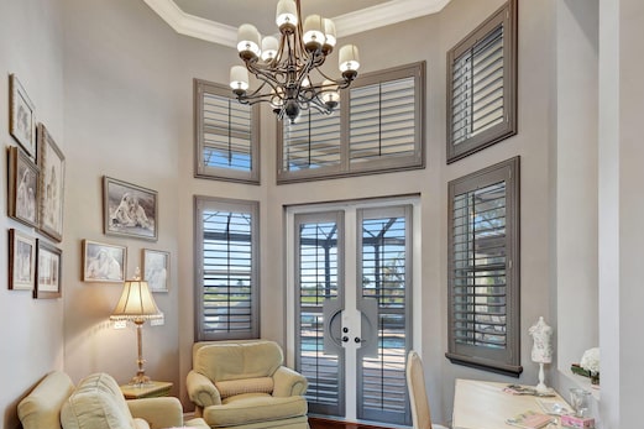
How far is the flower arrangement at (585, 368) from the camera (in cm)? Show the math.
Edges: (594, 347), (594, 384)
Physical span ≈ 19.4 cm
Span in pixels = 384 − 347 = 37 px
Focal length ≈ 420 px
Distance = focal length × physical span / span in pixels = 420 × 19.4 / 37 = 220.2 cm
